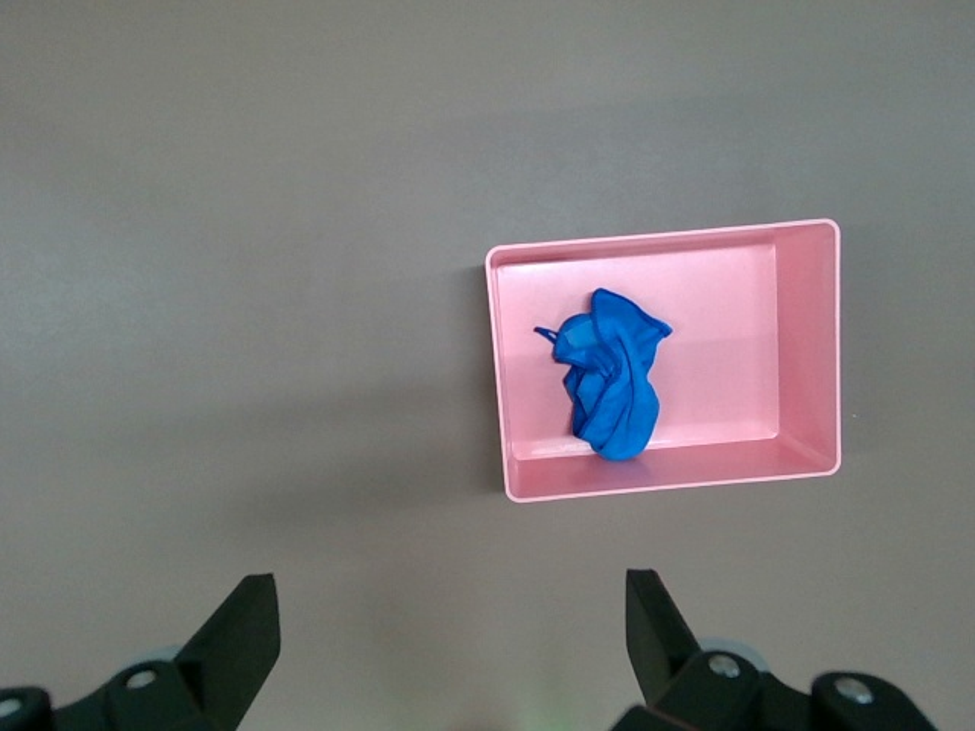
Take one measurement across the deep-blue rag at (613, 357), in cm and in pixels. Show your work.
Actual size ≈ 16.5 cm
Endpoints: (591, 298), (646, 445)
Size in pixels = √((646 − 591)² + (445 − 298)²) = 157 px
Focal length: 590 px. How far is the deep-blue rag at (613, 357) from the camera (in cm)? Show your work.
Depth = focal length × actual size ÷ size in pixels = 590 × 16.5 ÷ 157 = 62.0 cm
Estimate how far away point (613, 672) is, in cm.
69.3
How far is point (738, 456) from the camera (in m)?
0.616
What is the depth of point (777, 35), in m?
0.591
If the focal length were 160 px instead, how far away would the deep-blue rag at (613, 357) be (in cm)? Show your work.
Depth = focal length × actual size ÷ size in pixels = 160 × 16.5 ÷ 157 = 16.8 cm
